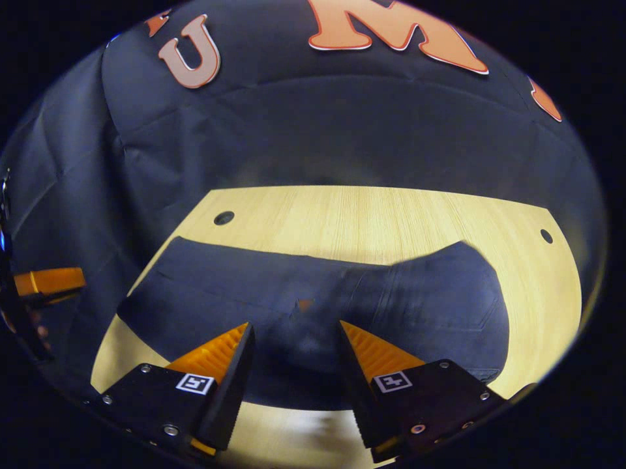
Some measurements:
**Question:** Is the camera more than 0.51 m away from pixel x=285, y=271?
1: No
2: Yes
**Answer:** 1

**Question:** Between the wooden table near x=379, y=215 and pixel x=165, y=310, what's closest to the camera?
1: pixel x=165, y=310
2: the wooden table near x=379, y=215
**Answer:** 1

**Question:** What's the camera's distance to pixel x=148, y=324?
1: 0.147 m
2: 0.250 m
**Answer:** 2

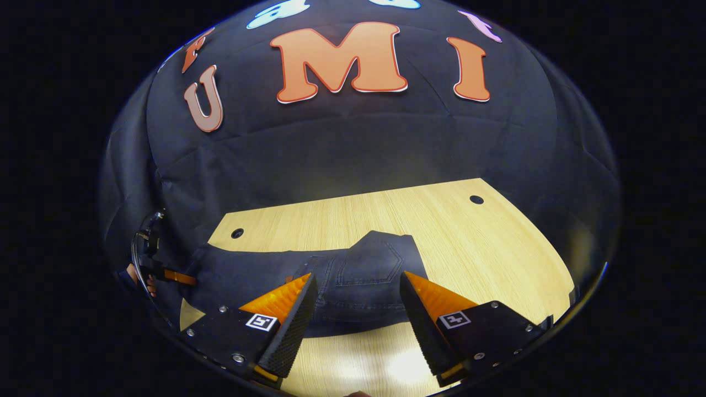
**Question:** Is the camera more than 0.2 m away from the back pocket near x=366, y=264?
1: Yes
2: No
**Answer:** 1

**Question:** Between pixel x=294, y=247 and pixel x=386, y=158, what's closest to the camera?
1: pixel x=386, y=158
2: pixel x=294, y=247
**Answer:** 2

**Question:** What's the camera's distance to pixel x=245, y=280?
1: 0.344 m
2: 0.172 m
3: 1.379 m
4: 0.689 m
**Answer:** 1

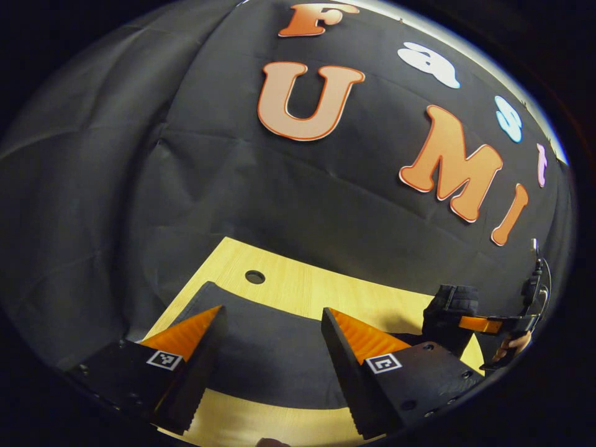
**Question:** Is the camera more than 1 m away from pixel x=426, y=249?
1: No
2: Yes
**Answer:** 1

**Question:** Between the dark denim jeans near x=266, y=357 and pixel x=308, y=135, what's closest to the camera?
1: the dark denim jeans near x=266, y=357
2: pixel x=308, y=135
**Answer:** 1

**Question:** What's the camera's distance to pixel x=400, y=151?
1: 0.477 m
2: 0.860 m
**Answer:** 1

